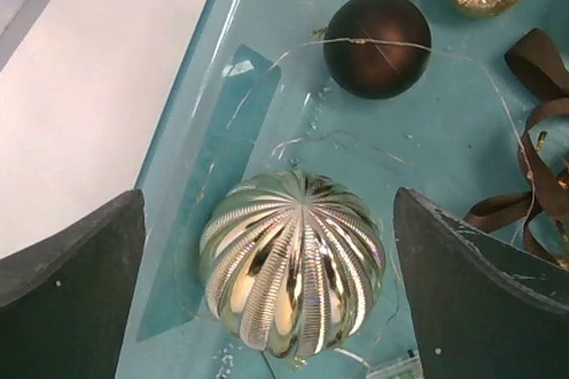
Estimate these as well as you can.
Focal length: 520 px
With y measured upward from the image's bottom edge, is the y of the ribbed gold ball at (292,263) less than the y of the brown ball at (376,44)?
Yes.
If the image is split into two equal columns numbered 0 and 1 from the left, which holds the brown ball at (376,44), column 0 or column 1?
Column 1.
